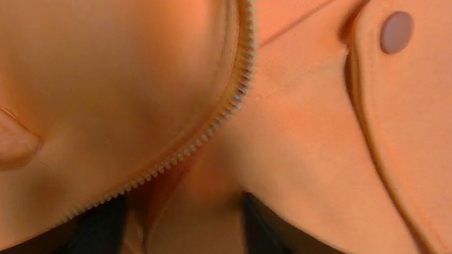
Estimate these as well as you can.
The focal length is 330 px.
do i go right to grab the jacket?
No
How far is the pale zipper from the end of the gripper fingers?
6.5 cm
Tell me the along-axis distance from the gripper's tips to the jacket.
2.8 cm
